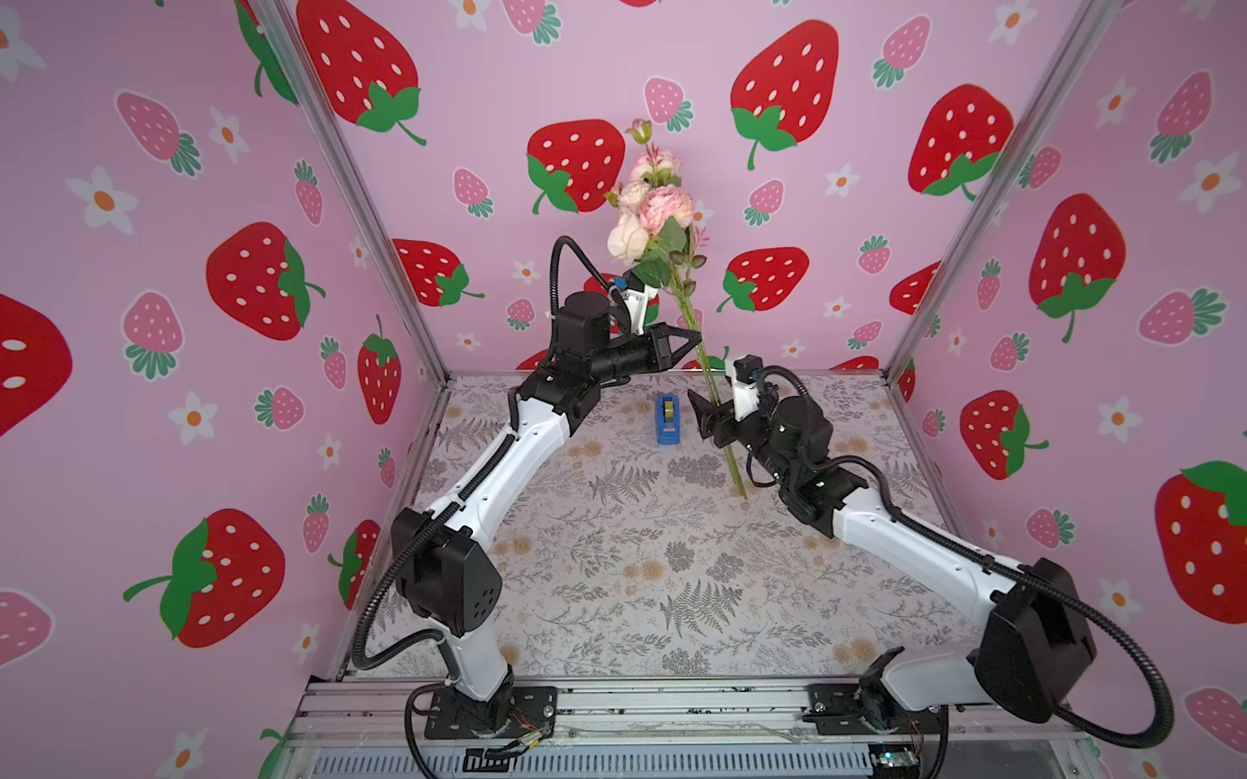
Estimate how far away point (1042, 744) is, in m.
0.735
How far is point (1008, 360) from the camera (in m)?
0.878
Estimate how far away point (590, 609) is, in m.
0.856
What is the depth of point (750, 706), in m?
0.769
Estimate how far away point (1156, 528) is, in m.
0.622
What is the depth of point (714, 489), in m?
1.017
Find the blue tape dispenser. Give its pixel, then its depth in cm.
(669, 407), 108.5 cm
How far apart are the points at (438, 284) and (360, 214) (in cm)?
19.9
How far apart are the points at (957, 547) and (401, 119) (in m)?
1.036
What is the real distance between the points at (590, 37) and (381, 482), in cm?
90.5
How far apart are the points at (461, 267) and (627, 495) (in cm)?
61.4
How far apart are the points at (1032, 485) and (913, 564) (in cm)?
52.2
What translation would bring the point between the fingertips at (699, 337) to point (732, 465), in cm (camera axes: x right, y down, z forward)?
6.4, 20.0, 8.0
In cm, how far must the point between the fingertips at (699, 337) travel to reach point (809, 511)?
29.4
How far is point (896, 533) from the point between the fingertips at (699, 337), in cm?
37.0
